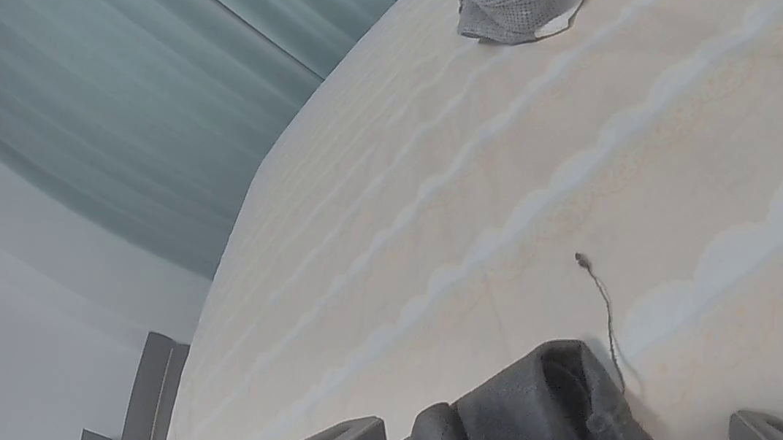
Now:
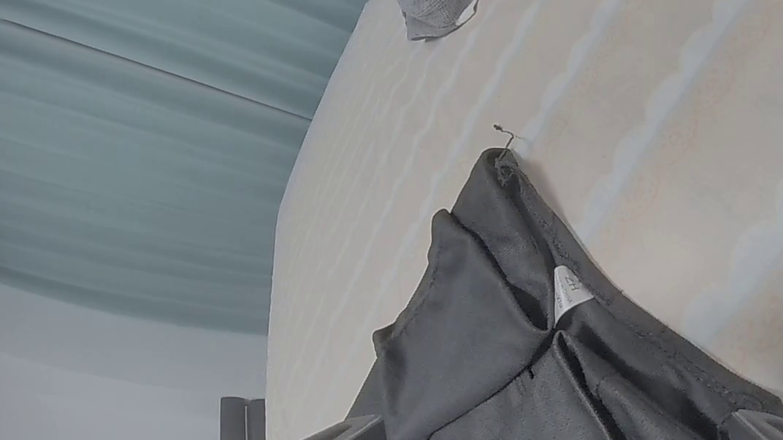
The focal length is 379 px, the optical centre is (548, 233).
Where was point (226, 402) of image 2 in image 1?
[153, 337]
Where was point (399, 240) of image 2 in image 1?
[361, 334]
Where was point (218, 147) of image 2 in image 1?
[219, 75]
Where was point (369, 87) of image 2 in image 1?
[389, 72]
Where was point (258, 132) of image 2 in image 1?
[265, 73]
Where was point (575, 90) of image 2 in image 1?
out of view
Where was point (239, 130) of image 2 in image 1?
[246, 65]
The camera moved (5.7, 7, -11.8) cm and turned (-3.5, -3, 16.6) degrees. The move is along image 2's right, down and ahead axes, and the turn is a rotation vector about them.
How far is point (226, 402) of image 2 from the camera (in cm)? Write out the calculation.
Same point in image 1: (153, 337)
Lens distortion: too large to triangulate
Depth by eye ≈ 167.7 cm
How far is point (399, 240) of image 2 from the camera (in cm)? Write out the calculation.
Same point in image 1: (361, 334)
Lens distortion: too large to triangulate
Depth by eye ≈ 33.7 cm
